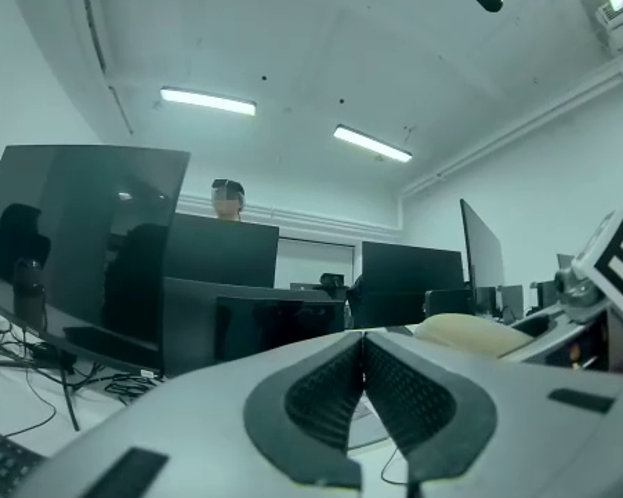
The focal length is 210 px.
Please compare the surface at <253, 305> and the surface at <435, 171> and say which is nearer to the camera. the surface at <253, 305>
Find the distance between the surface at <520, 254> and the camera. ~1.62 m
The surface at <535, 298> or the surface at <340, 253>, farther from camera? the surface at <340, 253>
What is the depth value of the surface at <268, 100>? ~2.49 m
